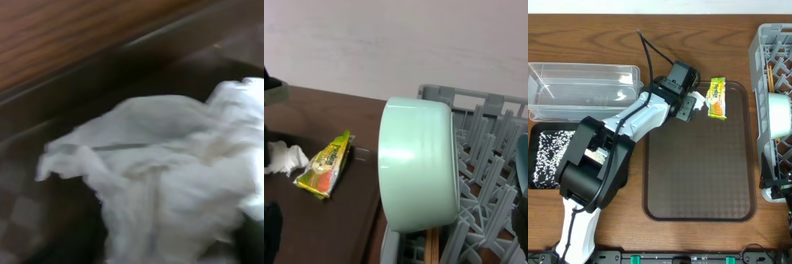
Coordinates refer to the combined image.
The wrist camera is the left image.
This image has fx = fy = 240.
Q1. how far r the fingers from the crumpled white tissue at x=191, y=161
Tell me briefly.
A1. 0.030 m from the fingertips.

